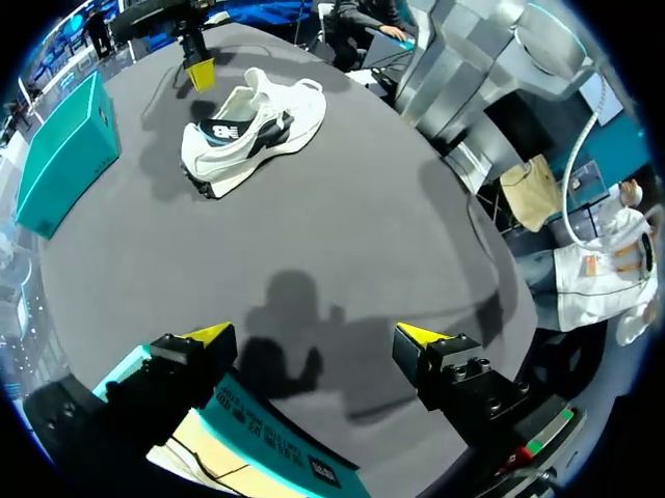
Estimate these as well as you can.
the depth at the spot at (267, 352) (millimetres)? ~273 mm
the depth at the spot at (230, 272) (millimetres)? ~292 mm
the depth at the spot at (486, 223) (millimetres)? ~430 mm
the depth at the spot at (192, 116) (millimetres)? ~344 mm
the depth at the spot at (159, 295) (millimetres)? ~256 mm
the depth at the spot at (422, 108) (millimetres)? ~626 mm
